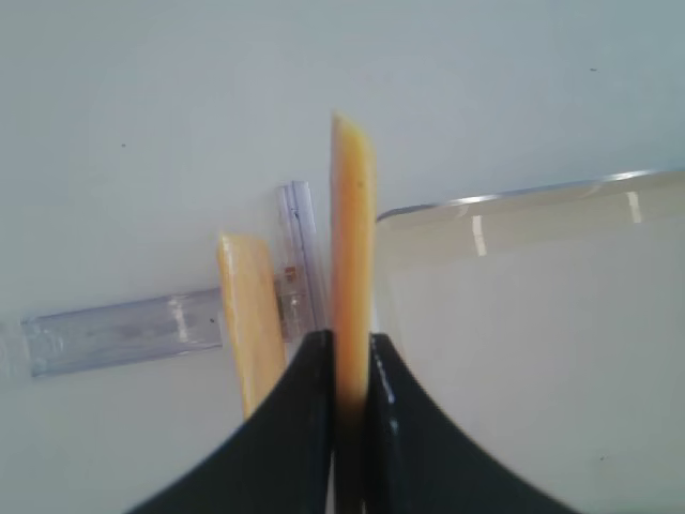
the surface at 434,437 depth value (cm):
8
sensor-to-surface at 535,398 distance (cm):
30
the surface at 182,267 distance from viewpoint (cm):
30
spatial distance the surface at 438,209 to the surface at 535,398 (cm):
12
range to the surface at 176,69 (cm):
29
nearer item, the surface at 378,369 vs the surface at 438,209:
surface at 378,369
